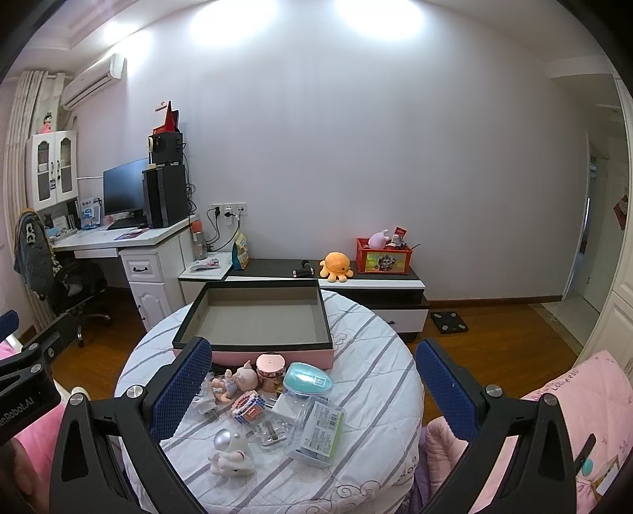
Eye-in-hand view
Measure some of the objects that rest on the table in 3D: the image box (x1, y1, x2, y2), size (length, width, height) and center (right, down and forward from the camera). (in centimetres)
- clear plastic box: [287, 397, 346, 468], [8.4, 5.7, 4.3], [0.2, 22.3, 24.5] cm

